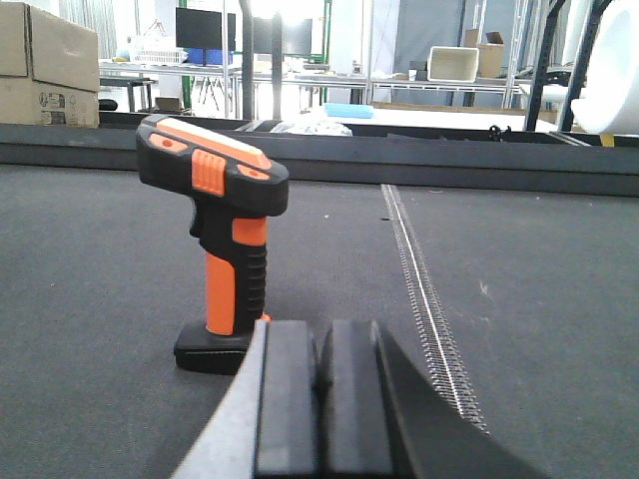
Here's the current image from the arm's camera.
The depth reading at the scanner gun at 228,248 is 349 millimetres.
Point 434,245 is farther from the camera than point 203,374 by 268 millimetres.
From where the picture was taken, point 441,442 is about 76 millimetres away.
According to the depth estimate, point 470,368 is 393 millimetres from the camera.
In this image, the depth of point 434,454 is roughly 73 millimetres.
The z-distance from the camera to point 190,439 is 312 millimetres.
